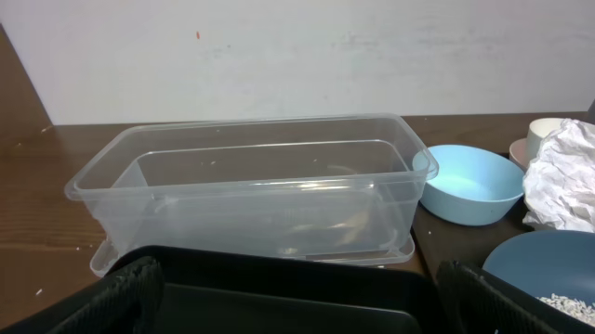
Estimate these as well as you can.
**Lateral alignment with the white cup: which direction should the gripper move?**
right

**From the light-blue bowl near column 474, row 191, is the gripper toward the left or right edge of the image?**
left

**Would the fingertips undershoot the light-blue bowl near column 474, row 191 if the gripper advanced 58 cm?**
nope

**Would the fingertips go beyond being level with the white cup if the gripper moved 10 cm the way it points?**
nope

